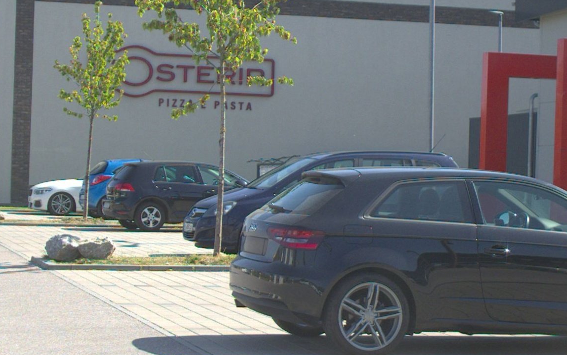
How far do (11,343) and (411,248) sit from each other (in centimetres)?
341

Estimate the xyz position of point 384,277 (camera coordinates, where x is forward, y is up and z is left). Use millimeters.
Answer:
(12724, -741, -759)

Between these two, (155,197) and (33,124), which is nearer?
(155,197)

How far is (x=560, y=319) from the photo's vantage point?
12.8 metres

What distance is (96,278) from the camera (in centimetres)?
2078

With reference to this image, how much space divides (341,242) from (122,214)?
23.1 m

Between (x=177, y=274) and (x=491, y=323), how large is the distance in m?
9.62

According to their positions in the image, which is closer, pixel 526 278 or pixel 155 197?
pixel 526 278

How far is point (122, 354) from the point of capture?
41.9 ft

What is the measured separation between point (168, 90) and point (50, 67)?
3.51 m

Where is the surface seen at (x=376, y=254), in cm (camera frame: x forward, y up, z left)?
(1249, -56, -69)

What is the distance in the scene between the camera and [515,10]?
5194 centimetres

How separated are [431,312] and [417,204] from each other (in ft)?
5.10

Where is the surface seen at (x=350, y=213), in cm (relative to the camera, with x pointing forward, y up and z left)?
(1249, -26, -49)

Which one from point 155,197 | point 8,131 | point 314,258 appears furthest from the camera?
point 8,131

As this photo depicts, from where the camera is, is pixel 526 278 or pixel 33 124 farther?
pixel 33 124

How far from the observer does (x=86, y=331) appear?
1443 cm

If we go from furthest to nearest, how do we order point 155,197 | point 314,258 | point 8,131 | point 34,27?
1. point 8,131
2. point 34,27
3. point 155,197
4. point 314,258

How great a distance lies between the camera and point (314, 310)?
40.5 ft

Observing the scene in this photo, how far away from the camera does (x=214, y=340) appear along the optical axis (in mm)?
13875

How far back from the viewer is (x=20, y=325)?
14808 mm

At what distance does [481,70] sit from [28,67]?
13.7m

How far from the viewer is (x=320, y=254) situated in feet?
40.6
